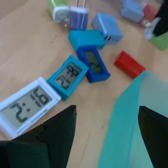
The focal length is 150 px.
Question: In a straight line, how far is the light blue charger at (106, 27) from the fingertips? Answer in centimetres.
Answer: It's 22.3 centimetres.

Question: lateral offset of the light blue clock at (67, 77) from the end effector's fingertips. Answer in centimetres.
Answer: I'd say 4.6 centimetres left.

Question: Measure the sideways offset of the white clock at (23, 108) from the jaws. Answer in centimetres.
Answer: Around 7.9 centimetres left.

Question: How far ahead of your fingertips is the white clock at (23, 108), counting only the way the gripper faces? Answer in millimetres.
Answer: Close to 37 millimetres.

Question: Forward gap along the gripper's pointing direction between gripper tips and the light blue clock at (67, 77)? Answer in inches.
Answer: 4.2 inches along the approach axis.

